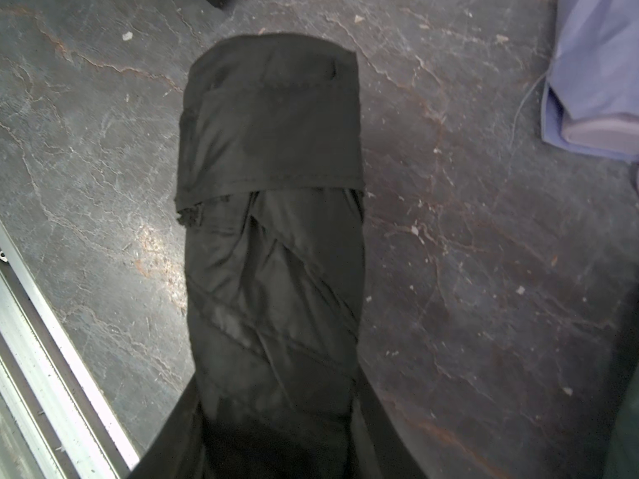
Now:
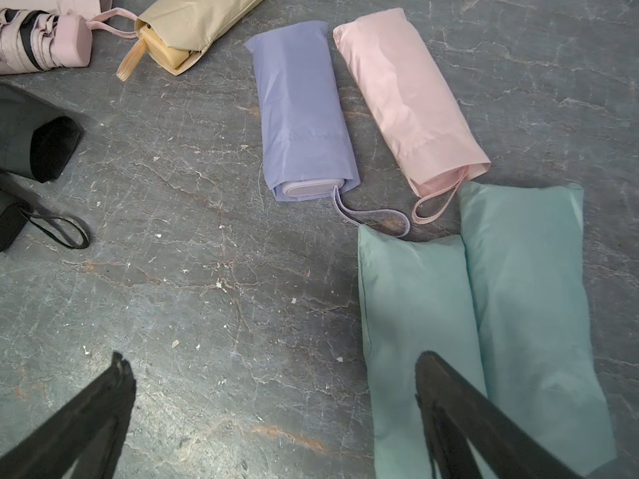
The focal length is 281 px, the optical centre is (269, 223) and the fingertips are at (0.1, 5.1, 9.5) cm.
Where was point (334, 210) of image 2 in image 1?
[627, 183]
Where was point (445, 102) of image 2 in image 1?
out of view
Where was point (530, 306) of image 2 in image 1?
out of view
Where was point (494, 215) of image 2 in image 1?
out of view
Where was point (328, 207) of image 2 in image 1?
[617, 176]
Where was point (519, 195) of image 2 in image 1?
out of view
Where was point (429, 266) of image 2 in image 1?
out of view
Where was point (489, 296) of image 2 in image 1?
out of view
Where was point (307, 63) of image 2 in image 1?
out of view
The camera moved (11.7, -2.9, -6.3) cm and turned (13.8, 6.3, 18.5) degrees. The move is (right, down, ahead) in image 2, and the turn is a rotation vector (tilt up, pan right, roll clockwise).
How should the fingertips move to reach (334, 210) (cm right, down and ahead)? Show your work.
In image 1: (627, 183)
Lens distortion: small
Without the rotation = (627, 183) rotated by (-13.8, -6.3, -18.5) degrees = (527, 161)
Shift in x = 527 - 334 = 193 px
Pixels from centre = 527 - 269 = 258 px
Depth = (focal length · move right - pixels from centre · move ahead) / shift = (281 · 11.7 - 258 · (-6.3)) / 193 = (3287.7 - (-1625.4)) / 193 = 4913.1 / 193 = 25.5 cm
Right of the camera = (x - centre x) · depth / focal length = (334 - 269) · 25.5 / 281 = 5.9 cm
Down from the camera = (y - centre y) · depth / focal length = (210 - 223) · 25.5 / 281 = -1.2 cm
Offset = (right, down, depth) - fingertips = (5.9, -1.2, 25.5) - (0.1, 5.1, 9.5) = (5.8, -6.3, 16.0) cm
Between the fingers? no
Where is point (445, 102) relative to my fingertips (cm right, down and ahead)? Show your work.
In image 1: out of view, so can't triangulate
Depth by eye ≈ 23.1 cm
Right of the camera ≈ 14.5 cm
Down from the camera ≈ -9.3 cm
Offset = (right, down, depth) - fingertips = (14.5, -9.3, 23.1) - (0.1, 5.1, 9.5) = (14.4, -14.4, 13.6) cm
Between the fingers? no
